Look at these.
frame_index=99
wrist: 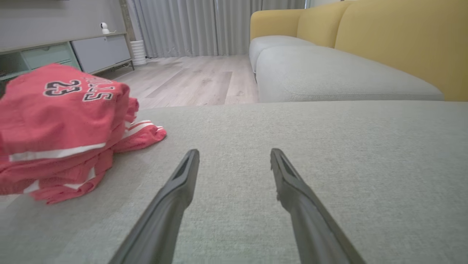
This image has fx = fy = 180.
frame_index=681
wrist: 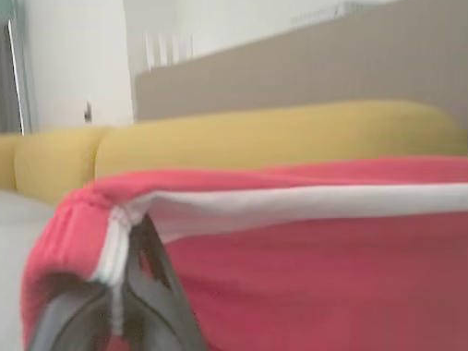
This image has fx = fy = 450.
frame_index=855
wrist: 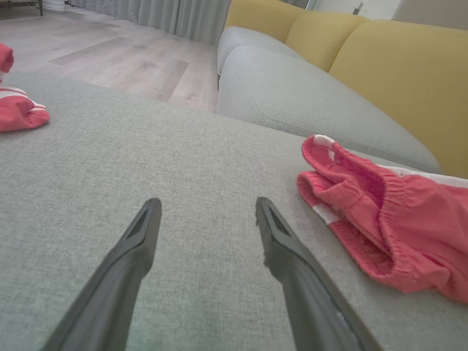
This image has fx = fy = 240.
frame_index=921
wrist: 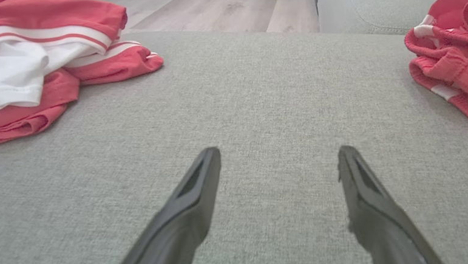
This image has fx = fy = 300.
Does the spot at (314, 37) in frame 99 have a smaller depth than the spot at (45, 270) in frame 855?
nope

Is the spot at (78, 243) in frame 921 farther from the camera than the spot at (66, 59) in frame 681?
nope

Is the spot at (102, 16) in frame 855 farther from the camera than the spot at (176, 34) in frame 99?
nope

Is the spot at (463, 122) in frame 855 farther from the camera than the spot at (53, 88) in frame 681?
nope

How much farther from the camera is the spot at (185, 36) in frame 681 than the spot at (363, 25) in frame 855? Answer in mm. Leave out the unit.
712

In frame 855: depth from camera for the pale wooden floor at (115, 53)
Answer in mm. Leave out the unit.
1716

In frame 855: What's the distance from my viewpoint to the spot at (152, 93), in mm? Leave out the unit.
1330

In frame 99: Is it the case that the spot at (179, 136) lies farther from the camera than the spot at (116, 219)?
yep

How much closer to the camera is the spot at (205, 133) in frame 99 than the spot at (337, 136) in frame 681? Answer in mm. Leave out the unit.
568

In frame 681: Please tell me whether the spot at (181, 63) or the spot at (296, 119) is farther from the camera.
spot at (181, 63)

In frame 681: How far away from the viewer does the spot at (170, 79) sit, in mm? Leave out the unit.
1760

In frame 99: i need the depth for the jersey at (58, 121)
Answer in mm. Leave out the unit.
162

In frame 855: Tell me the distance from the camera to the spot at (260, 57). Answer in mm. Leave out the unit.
1042

